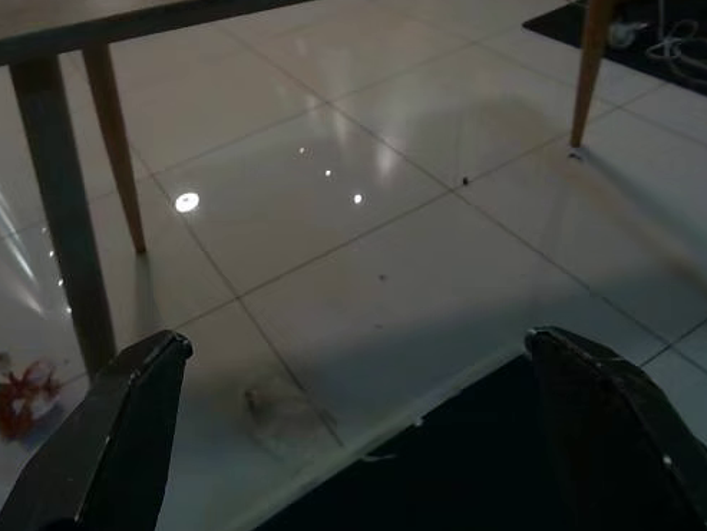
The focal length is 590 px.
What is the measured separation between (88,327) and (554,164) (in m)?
1.09

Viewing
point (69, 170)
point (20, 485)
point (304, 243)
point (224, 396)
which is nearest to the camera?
point (20, 485)

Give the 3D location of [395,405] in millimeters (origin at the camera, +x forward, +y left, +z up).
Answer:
(939, -66, -224)

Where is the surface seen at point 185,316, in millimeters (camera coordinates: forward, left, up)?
(1108, 324, -98)

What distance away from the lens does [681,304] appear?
1.05 m

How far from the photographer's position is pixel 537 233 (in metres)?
1.21

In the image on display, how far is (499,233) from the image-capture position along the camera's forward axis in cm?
121.7

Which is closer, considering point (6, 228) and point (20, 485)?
point (20, 485)

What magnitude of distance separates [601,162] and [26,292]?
129.7 centimetres

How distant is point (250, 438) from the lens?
0.91 metres

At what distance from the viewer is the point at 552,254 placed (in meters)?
1.16

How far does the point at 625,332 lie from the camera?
39.94 inches

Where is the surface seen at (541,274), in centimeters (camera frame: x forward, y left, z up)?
(112.2, -35.3, -1.8)

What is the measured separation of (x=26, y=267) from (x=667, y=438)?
139.8 centimetres

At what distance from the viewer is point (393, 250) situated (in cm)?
120.0

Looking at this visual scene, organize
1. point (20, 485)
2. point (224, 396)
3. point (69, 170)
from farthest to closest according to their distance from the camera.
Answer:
point (224, 396) → point (69, 170) → point (20, 485)

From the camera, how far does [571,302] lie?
1069 millimetres

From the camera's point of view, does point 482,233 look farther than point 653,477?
Yes

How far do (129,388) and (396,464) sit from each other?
0.84m

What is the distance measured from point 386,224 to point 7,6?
894 millimetres

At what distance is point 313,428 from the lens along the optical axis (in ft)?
3.01

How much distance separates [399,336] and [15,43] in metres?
0.77
